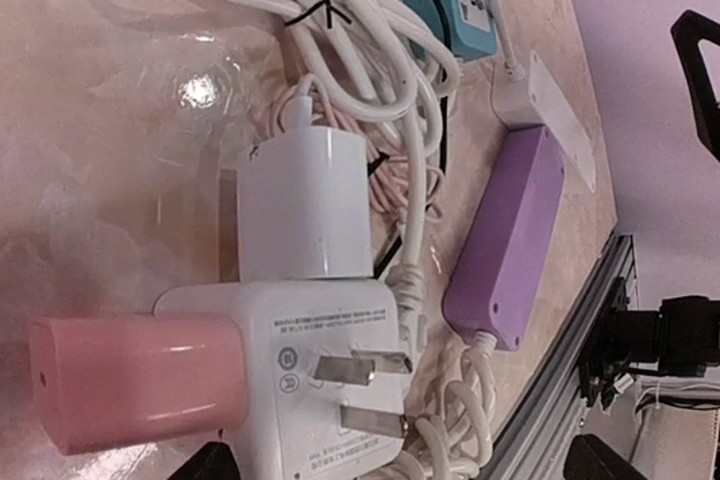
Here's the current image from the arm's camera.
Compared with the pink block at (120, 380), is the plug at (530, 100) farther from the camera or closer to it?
farther
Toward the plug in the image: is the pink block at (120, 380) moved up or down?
up
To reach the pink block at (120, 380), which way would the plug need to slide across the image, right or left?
left
